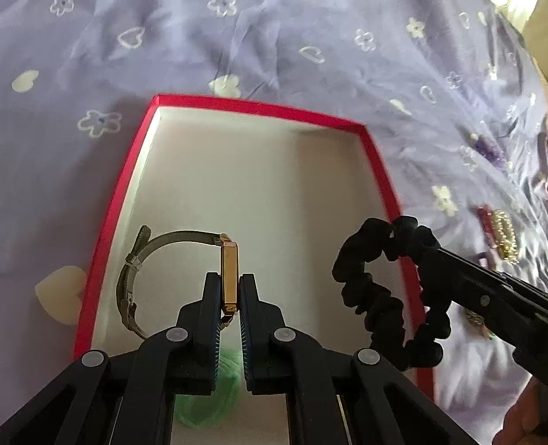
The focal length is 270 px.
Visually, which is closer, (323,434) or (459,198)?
(323,434)

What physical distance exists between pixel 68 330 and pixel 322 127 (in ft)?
0.900

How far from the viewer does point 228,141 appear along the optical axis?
235 millimetres

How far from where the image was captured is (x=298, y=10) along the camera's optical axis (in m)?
0.332

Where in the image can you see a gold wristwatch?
[230,275]

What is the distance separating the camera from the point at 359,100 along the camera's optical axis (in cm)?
31.5

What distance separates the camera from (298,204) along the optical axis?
22.0 cm

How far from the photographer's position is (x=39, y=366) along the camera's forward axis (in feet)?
0.325

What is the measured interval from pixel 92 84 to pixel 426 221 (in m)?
0.375

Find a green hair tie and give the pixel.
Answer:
[215,404]

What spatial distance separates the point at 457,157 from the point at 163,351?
433 millimetres

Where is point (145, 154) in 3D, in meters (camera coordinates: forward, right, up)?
(0.199, -0.102, 0.055)

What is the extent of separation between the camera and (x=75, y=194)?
0.161m

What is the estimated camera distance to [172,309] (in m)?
0.153

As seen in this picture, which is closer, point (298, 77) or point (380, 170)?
point (380, 170)

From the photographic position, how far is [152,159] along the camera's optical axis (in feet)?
0.666

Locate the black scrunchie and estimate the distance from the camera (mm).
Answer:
(375, 298), 128 mm

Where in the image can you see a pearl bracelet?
(506, 231)

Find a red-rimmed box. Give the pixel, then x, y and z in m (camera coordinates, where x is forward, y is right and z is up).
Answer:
(117, 204), at (0.155, -0.100, 0.011)

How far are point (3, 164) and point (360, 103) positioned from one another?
39.4cm

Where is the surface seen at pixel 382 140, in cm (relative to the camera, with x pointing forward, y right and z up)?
(29.6, 13.0, 9.4)

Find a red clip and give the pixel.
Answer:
(486, 220)

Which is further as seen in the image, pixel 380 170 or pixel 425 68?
pixel 425 68
